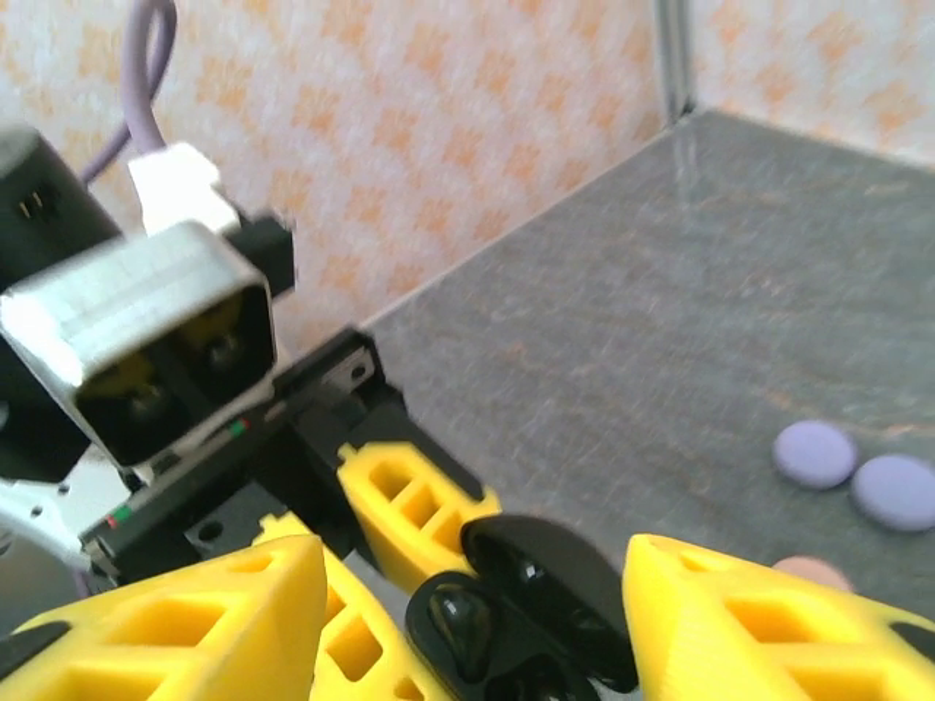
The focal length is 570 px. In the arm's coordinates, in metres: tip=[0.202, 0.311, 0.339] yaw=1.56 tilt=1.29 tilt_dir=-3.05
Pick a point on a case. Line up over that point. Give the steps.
Case: at (547, 619)
Spot straight below the gripper: (537, 645)
Offset right in the picture ≈ 0.003 m
Offset up in the picture ≈ 0.004 m
Picture right, in the arm's axes = (cos(yaw), sin(yaw)) = (cos(1.56), sin(1.56)) = (0.011, 1.000)
Picture up, in the arm's axes = (-sin(yaw), cos(yaw)) = (-1.000, 0.011)
Move = offset right · picture right + offset up · picture up = 0.003 · (0.011, 1.000) + 0.004 · (-1.000, 0.011) = (-0.004, 0.003) m
Goal = tip + move = (0.202, 0.311) + (-0.004, 0.003) = (0.198, 0.314) m
Length of the move = √((-0.004)² + 0.003²) = 0.005 m
Lined up before the move (within 0.02 m)? 0.005 < 0.02, so yes
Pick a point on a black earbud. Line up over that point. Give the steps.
Black earbud: at (462, 617)
Spot straight below the gripper: (537, 645)
Offset right in the picture ≈ -0.014 m
Offset up in the picture ≈ 0.005 m
Picture right, in the arm's axes = (cos(yaw), sin(yaw)) = (cos(1.56), sin(1.56)) = (0.011, 1.000)
Picture up, in the arm's axes = (-sin(yaw), cos(yaw)) = (-1.000, 0.011)
Move = offset right · picture right + offset up · picture up = -0.014 · (0.011, 1.000) + 0.005 · (-1.000, 0.011) = (-0.005, -0.014) m
Goal = tip + move = (0.202, 0.311) + (-0.005, -0.014) = (0.197, 0.297) m
Length of the move = √((-0.005)² + (-0.014)²) = 0.015 m
Lined up before the move (within 0.02 m)? 0.015 < 0.02, so yes
